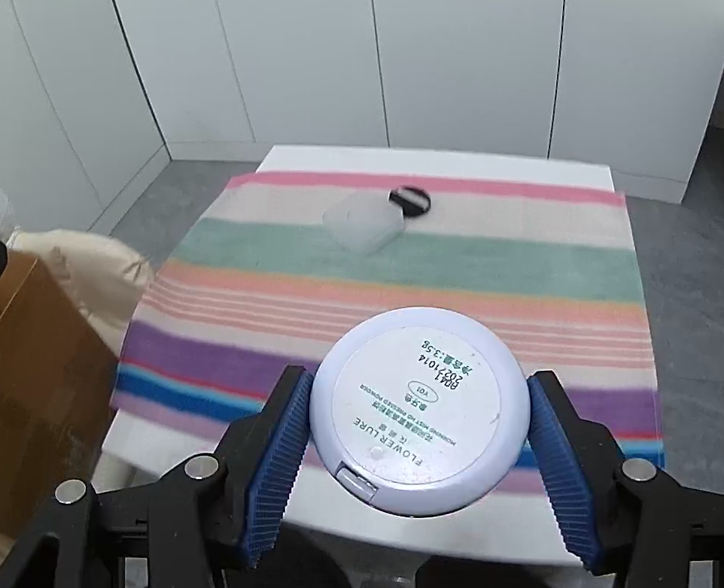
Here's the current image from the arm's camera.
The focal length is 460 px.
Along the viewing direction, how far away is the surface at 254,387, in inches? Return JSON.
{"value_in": 18.4}
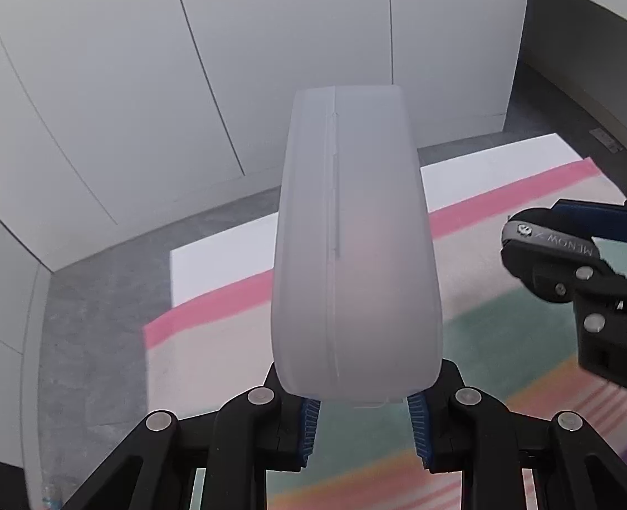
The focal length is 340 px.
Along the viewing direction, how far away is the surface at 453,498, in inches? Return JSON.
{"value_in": 7.7}
